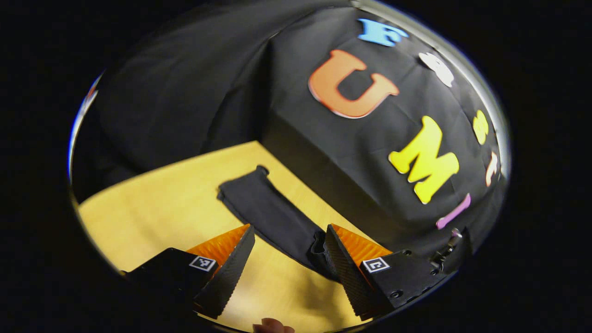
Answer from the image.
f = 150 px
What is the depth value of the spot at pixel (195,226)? 7.4 in.
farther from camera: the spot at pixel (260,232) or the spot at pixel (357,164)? The spot at pixel (357,164).
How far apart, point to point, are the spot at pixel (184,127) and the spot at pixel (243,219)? 19.3 in.
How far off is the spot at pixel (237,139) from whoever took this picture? 24.3 in.
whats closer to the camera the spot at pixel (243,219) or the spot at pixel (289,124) The spot at pixel (243,219).
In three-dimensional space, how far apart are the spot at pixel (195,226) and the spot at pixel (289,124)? 18.1 in.
